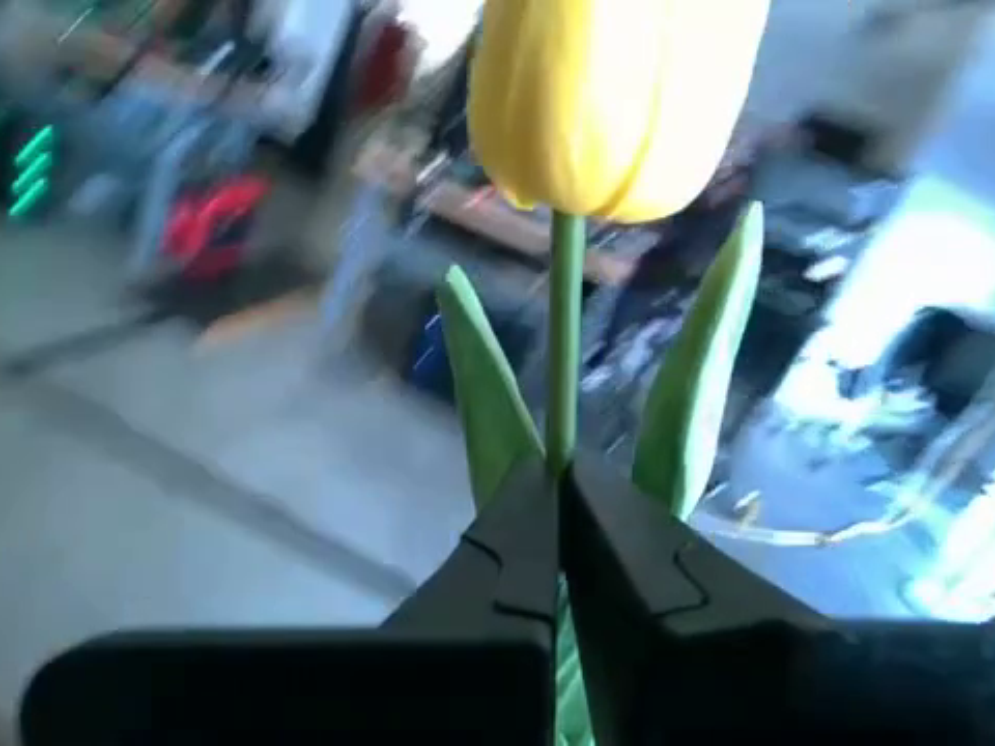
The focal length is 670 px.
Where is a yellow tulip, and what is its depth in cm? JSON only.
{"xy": [610, 79], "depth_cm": 8.8}
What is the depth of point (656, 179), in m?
0.097
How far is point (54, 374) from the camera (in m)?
2.101
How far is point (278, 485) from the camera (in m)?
2.028
